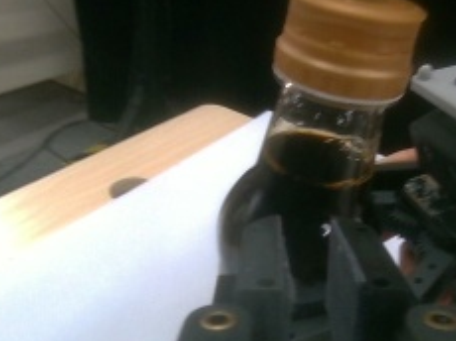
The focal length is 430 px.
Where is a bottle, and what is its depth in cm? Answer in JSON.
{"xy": [345, 40], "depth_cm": 11.3}
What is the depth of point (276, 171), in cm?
14.3
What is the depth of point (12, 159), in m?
1.59
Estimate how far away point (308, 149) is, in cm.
13.4
